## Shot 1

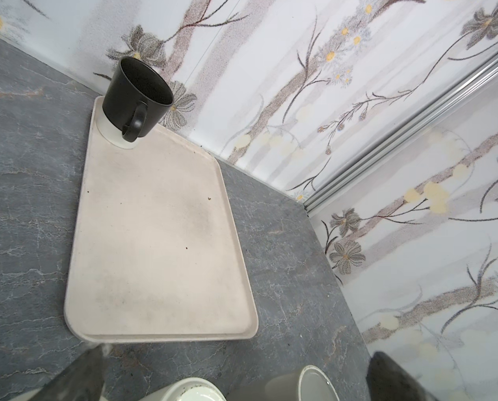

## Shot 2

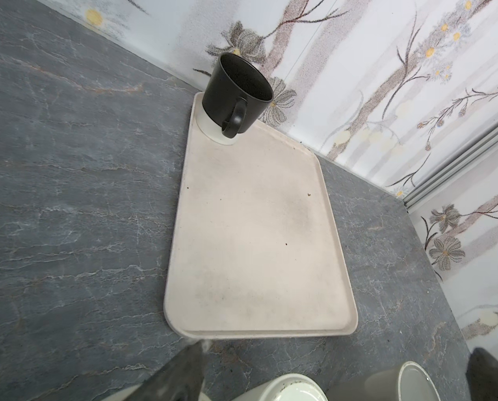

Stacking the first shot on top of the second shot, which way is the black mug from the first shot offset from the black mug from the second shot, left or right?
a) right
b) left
b) left
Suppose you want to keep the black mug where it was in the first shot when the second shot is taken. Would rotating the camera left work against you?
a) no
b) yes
b) yes
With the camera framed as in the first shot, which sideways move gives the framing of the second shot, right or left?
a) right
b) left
b) left
